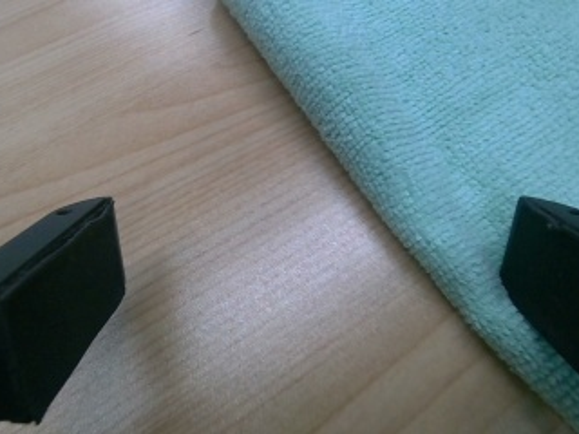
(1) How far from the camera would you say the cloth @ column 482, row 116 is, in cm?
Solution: 10.2
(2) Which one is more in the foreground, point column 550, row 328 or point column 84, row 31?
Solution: point column 550, row 328
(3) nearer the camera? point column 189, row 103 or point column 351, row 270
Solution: point column 351, row 270
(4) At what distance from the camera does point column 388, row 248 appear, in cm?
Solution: 10.4
